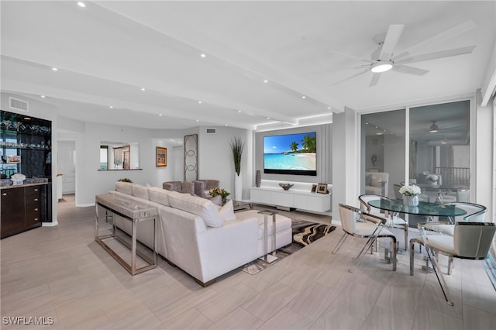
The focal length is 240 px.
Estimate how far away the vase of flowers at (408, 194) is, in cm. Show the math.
Endpoints: (399, 191), (421, 191)
Actual size ≈ 32.4 cm
Size in the image = 421 − 399 = 22 px
Depth = focal length × actual size / size in the image = 240 × 32.4 / 22 = 353.5 cm
